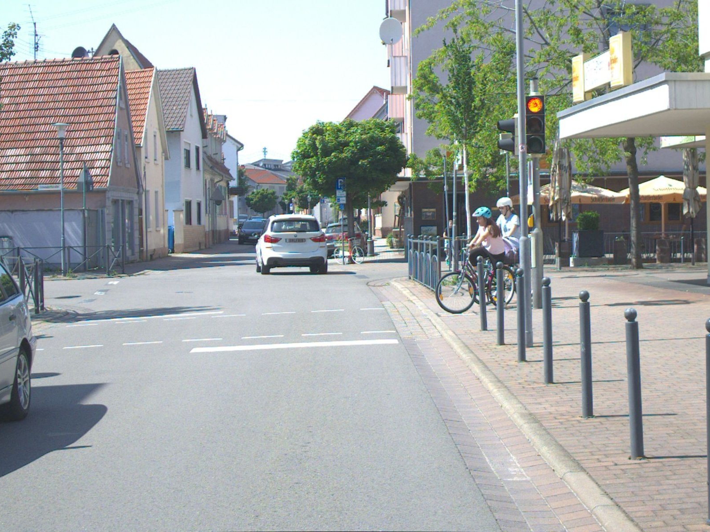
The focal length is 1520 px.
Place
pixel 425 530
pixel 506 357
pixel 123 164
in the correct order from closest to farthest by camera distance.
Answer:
1. pixel 425 530
2. pixel 506 357
3. pixel 123 164

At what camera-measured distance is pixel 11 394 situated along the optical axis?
11.6m

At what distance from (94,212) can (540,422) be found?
127 ft

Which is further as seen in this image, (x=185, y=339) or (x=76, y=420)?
(x=185, y=339)

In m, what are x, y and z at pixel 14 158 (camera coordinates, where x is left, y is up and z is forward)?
(12.20, 3.81, 54.29)

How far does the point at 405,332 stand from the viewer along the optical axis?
1921 centimetres

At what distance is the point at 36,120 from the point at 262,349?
3943 cm

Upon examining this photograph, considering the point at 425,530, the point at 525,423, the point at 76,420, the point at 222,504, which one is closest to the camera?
the point at 425,530

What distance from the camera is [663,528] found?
7349 mm

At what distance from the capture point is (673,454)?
9447 millimetres

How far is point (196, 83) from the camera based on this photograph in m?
75.2

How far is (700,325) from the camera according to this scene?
17.6m

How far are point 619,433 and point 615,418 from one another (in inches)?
26.8

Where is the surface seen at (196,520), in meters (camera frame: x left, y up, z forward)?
(0.81, -1.30, 7.80)

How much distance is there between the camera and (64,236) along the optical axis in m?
48.8

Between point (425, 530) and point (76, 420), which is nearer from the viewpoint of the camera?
point (425, 530)

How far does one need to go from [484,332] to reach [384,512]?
1028 cm

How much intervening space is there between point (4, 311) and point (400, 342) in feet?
25.6

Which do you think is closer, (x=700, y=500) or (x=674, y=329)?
(x=700, y=500)

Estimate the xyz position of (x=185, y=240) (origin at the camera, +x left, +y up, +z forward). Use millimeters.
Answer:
(8022, 1227, 71921)

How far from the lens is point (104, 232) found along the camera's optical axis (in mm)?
50021

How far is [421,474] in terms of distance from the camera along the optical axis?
9.22m

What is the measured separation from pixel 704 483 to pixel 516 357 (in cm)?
679
